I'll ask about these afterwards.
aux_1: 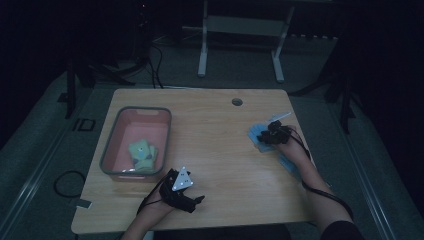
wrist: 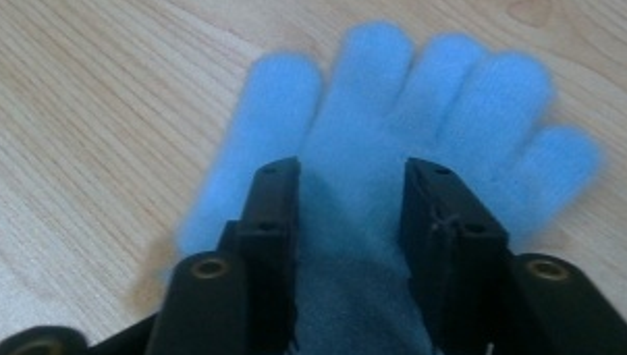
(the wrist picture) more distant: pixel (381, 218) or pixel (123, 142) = pixel (123, 142)
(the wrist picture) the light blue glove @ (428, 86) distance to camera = 10.8 centimeters
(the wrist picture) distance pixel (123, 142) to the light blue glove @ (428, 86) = 8.1 centimeters
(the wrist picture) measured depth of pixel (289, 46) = 13.3 centimeters
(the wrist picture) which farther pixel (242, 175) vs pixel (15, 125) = pixel (15, 125)
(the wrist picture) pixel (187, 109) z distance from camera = 12.5 centimeters
